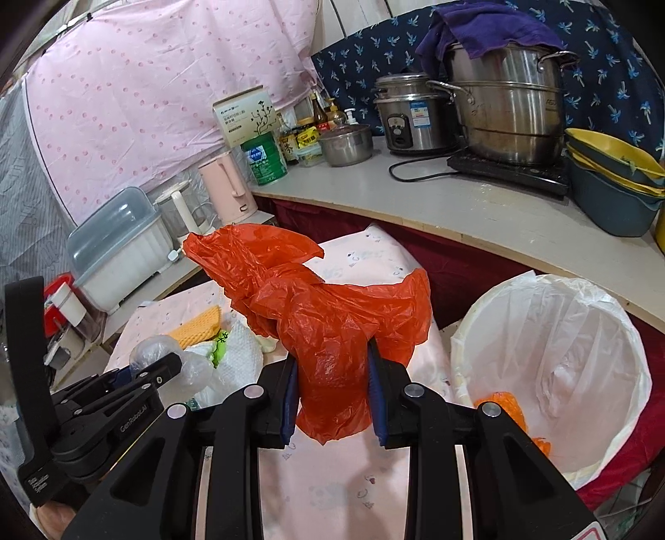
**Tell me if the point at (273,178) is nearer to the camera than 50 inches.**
Yes.

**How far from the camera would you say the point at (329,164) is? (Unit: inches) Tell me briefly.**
The camera sees the point at (329,164) at a depth of 32.7 inches.

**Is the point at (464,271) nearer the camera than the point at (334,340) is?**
No.

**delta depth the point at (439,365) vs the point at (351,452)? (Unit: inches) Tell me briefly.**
Relative to the point at (351,452), the point at (439,365) is further back by 1.7 inches.

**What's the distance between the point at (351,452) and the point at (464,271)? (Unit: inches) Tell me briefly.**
The distance of the point at (351,452) from the point at (464,271) is about 17.5 inches.

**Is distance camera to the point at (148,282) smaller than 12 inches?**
No.

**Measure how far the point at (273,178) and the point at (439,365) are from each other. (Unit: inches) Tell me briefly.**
The point at (439,365) lies at a distance from the point at (273,178) of about 34.0 inches.

